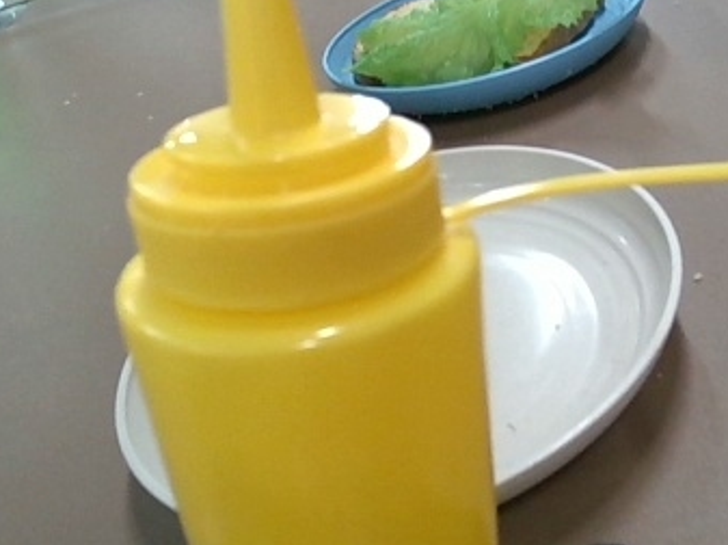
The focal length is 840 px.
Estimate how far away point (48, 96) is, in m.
0.669
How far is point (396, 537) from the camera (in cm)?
10.4
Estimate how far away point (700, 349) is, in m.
0.267
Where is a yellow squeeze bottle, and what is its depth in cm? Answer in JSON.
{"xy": [299, 297], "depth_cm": 9.0}
